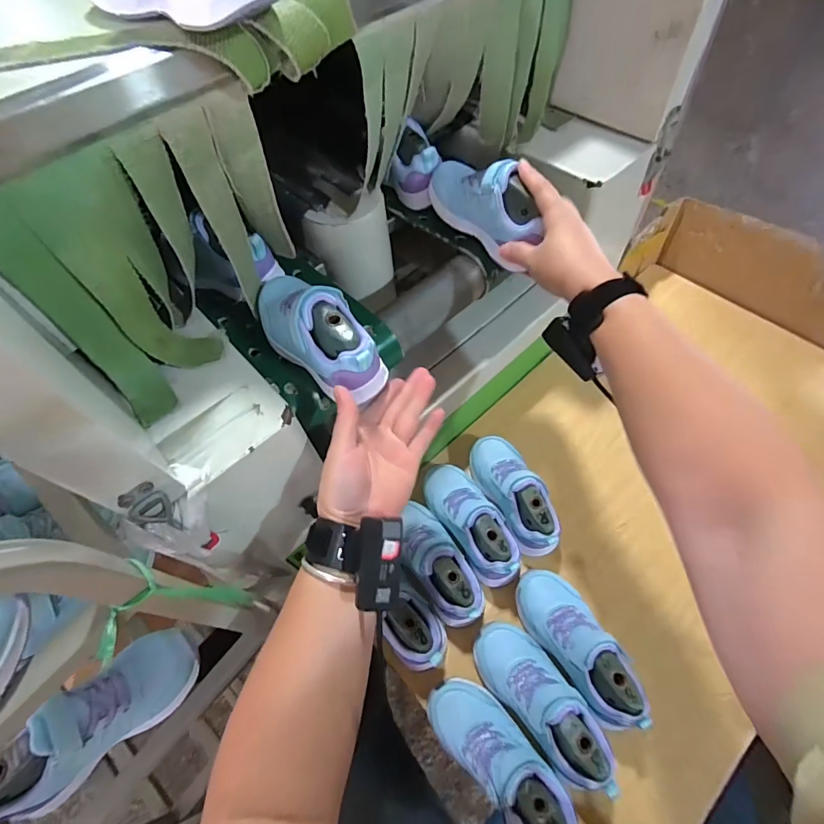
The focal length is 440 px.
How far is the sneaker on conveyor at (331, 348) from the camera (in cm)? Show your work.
Edges: (278, 276), (364, 405)
Real span across the view ≈ 14.9 cm
Span in pixels = √((364 - 278)² + (405 - 276)²) = 155 px
Distance from the camera = focal length × real span / span in pixels = 440 × 14.9 / 155 = 42.3 cm
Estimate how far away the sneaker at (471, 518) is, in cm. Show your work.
Edges: (432, 467), (513, 580)
Real span across the view ≈ 18.1 cm
Span in pixels = √((513 - 432)² + (580 - 467)²) = 139 px
Distance from the camera = focal length × real span / span in pixels = 440 × 18.1 / 139 = 57.3 cm
